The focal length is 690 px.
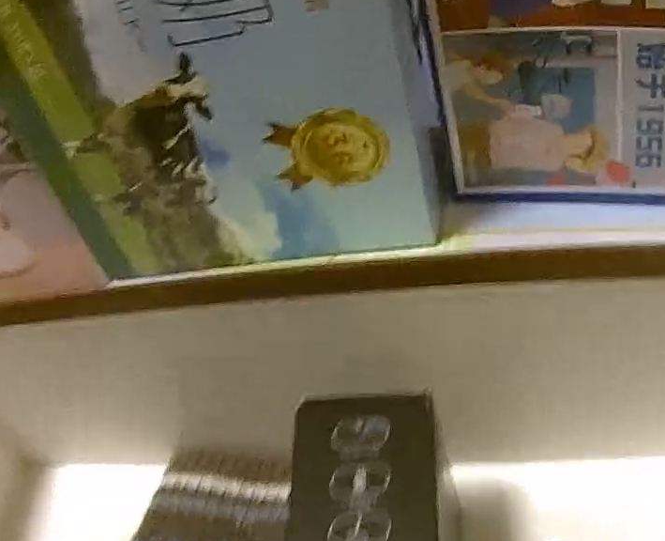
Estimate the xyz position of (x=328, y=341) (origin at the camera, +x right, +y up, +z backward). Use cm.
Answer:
(-0.1, -2.3, -22.9)

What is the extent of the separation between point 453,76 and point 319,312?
7.02 inches

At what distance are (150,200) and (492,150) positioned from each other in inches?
7.31

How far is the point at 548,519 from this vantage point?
9.77 inches

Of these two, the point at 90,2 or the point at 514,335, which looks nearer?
the point at 514,335

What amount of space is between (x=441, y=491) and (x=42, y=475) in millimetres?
229

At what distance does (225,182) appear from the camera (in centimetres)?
35.9

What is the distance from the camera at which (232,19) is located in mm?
296

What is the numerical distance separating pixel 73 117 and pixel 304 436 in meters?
0.216

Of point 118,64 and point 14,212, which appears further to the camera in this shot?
point 14,212

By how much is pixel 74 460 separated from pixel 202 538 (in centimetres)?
10.2

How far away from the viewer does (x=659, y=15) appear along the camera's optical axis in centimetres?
29.2

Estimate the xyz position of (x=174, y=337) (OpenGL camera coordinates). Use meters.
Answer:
(-0.056, -0.022, -0.241)

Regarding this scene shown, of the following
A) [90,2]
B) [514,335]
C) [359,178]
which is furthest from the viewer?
[359,178]

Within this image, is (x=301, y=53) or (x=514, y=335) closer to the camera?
(x=514, y=335)

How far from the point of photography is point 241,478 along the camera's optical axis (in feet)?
0.907

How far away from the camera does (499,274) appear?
0.199 meters

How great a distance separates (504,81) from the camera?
1.112 feet

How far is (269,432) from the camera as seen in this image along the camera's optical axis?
0.902 ft

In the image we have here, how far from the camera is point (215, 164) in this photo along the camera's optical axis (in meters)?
0.352

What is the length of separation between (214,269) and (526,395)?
221 mm

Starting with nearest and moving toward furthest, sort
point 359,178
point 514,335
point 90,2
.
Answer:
point 514,335
point 90,2
point 359,178

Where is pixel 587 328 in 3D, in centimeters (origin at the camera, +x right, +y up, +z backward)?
(7.9, -1.7, -20.7)
